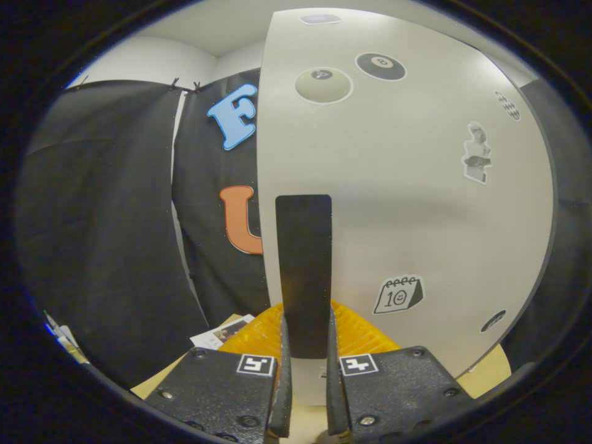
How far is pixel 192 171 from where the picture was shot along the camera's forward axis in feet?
2.624

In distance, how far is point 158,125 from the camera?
0.649 m

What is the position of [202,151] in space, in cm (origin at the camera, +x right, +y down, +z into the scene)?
(-42.8, -36.7, 77.8)

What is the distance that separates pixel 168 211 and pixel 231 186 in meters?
0.337

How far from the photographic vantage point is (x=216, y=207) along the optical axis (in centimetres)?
80.0

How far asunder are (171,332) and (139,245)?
0.521 metres

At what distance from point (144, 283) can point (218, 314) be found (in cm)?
42.4

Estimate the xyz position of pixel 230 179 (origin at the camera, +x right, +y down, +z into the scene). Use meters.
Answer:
(-0.269, -0.202, 0.772)

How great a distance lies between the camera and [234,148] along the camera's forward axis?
0.751 m

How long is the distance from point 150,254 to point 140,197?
286 mm

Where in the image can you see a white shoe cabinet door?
[410,185]

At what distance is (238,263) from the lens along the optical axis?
0.804 metres

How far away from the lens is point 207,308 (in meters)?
0.876

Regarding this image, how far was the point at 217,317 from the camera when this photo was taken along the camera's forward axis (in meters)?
0.869

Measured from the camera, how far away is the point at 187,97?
74.2 centimetres

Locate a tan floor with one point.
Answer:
(484,376)
